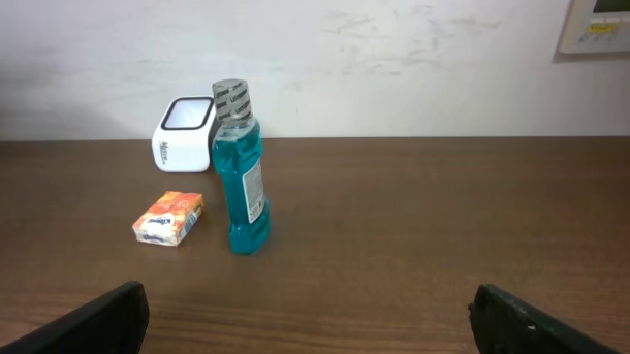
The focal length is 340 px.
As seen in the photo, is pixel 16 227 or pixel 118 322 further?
pixel 16 227

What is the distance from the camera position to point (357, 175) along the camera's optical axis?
19.71 inches

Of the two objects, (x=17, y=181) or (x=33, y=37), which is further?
(x=33, y=37)

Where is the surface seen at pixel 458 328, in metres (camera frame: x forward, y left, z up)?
(0.272, -0.116, -0.123)

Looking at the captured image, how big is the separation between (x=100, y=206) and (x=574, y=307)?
548 millimetres

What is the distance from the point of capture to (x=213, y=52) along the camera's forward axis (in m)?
0.58

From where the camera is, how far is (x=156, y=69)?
0.60 meters

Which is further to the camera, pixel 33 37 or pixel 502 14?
pixel 33 37

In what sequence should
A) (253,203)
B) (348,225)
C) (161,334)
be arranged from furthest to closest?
(348,225), (253,203), (161,334)

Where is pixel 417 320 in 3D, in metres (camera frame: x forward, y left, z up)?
(0.280, -0.086, -0.120)

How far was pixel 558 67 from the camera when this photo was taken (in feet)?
1.81

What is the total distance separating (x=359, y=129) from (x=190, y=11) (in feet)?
1.16

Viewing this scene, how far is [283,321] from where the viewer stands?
0.28 metres

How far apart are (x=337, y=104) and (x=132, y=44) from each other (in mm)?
376

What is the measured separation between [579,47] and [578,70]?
4.0cm

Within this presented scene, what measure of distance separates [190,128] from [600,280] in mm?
527

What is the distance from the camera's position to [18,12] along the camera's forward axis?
1.851 feet

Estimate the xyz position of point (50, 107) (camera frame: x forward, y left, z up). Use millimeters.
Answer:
(648, 526, 137)

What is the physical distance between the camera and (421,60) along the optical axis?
0.56 metres

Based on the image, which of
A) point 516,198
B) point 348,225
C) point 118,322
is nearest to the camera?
point 118,322

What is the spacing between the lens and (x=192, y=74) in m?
0.60

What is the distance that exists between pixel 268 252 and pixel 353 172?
0.664 ft

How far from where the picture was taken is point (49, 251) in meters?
0.38
